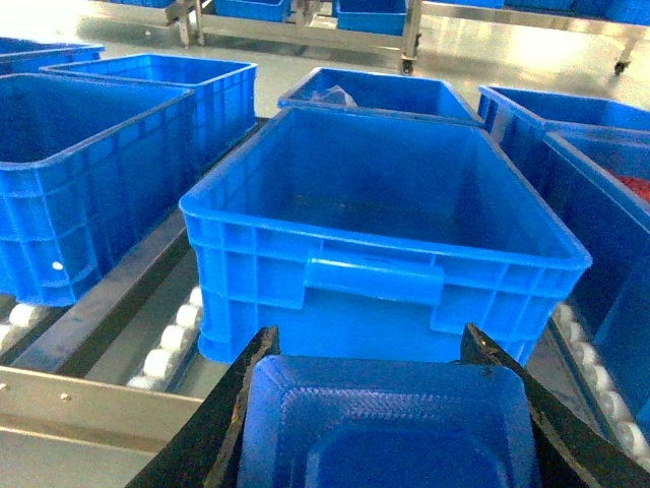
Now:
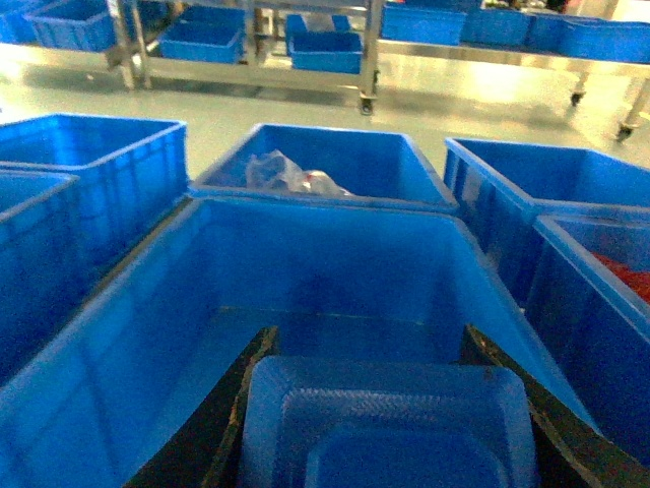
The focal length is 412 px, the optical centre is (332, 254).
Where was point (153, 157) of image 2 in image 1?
[235, 88]
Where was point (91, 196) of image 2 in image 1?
[198, 109]
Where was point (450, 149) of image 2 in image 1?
[483, 94]
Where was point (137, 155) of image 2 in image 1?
[225, 84]
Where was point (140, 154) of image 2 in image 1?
[227, 83]
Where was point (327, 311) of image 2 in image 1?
[376, 203]
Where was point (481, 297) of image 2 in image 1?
[494, 169]
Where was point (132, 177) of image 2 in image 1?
[221, 101]
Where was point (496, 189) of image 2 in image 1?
[517, 118]
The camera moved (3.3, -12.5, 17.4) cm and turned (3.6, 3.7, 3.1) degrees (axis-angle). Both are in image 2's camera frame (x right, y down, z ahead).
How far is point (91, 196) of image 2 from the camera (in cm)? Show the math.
In image 1: (198, 109)
Lens distortion: small
Without the rotation = (198, 109) rotated by (-3.6, -3.7, -3.1) degrees = (164, 143)
Disparity in x = 164 - 91 = 73 px
Pixels from centre = 164 - 332 = -168 px
Depth = (focal length · move right - pixels from centre · move ahead) / disparity = (412 · 3.3 - (-168) · 17.4) / 73 = (1359.6 - (-2923.2)) / 73 = 4282.8 / 73 = 58.7 cm
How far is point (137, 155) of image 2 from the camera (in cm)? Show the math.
In image 1: (225, 84)
Lens distortion: small
Without the rotation = (225, 84) rotated by (-3.6, -3.7, -3.1) degrees = (191, 117)
Disparity in x = 191 - 137 = 54 px
Pixels from centre = 191 - 332 = -141 px
Depth = (focal length · move right - pixels from centre · move ahead) / disparity = (412 · 3.3 - (-141) · 17.4) / 54 = (1359.6 - (-2453.4)) / 54 = 3813 / 54 = 70.6 cm
